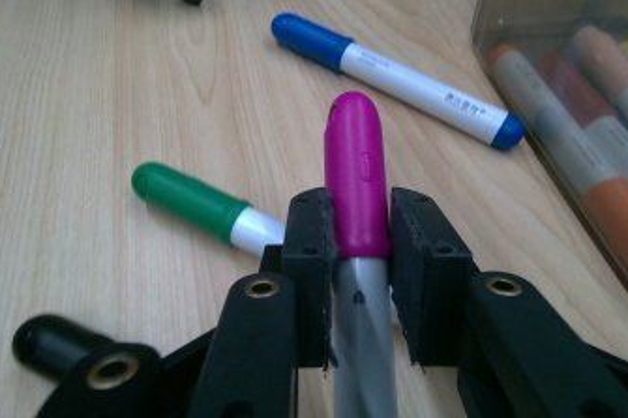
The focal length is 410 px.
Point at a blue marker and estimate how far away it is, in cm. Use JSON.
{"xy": [493, 124], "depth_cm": 17.5}
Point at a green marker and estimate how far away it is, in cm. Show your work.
Location: (222, 214)
Edge pixels: (199, 225), (217, 190)
Span in the image = √((217 − 199)² + (225 − 190)²) = 39 px
Physical span ≈ 1.4 cm
Depth = focal length × physical span / span in the image = 410 × 1.4 / 39 = 14.7 cm
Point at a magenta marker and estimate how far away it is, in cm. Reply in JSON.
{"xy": [366, 199], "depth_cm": 9.9}
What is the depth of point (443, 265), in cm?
7.1
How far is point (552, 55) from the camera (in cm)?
16.5
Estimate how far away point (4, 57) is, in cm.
20.6
